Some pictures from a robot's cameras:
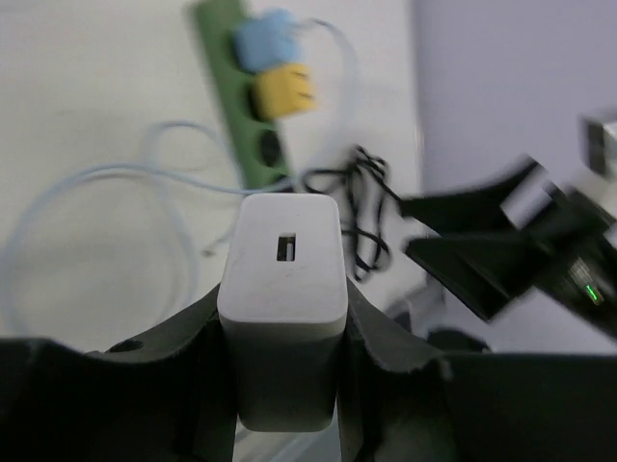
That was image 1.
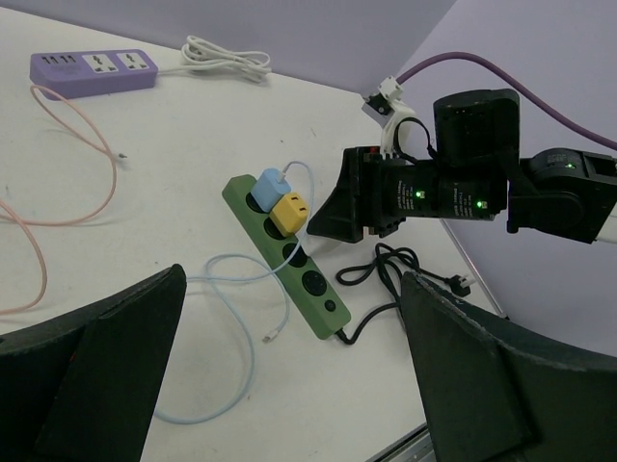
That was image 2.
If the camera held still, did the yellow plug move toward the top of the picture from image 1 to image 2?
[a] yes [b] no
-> [b]
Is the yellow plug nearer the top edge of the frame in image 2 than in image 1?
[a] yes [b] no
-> [b]
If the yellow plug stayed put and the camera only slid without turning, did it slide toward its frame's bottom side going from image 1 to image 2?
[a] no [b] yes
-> [a]
